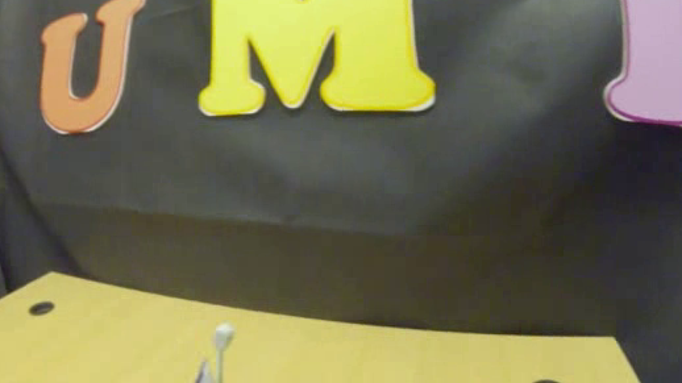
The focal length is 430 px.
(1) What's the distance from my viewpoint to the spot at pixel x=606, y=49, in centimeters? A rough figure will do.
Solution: 42 cm
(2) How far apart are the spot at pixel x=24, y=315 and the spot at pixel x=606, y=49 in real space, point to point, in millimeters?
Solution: 961 mm
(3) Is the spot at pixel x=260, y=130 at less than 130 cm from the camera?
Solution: yep
